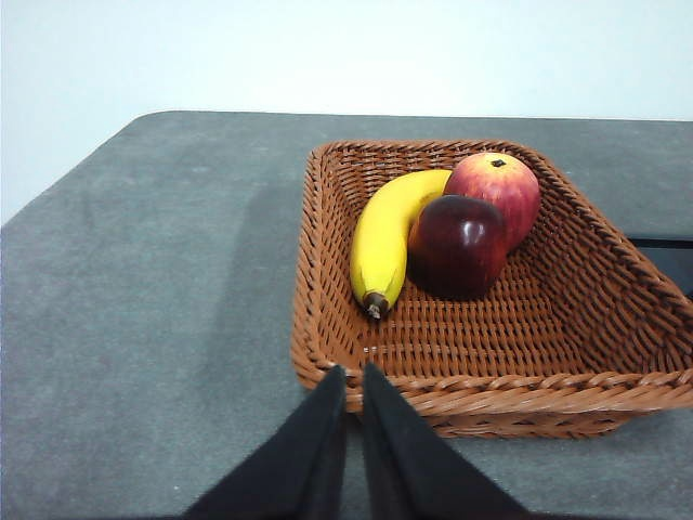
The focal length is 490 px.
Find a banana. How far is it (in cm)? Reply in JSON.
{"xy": [384, 232], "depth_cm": 32.5}
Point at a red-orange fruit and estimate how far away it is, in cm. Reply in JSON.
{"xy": [498, 190], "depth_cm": 33.6}
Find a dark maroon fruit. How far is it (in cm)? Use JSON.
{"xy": [457, 244], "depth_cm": 30.1}
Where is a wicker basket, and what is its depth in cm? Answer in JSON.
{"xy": [487, 395], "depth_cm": 19.5}
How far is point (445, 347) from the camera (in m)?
0.290
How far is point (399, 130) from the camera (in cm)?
66.7
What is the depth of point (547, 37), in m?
0.669
